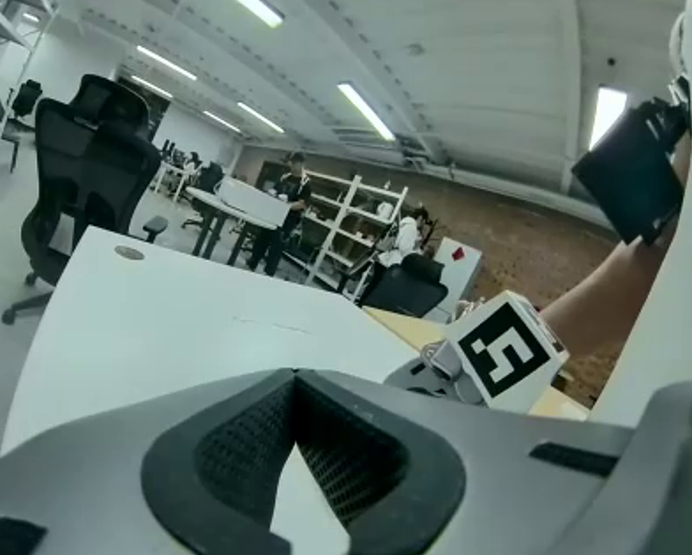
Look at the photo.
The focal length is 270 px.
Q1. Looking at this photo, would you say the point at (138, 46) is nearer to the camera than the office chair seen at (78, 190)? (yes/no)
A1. no

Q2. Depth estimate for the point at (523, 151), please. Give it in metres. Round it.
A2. 2.95m

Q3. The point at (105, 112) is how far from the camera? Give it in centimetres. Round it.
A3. 51cm

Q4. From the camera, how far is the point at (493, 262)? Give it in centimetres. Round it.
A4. 356cm

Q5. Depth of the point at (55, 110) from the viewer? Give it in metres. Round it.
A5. 0.42m

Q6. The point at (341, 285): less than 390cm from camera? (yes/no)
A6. yes

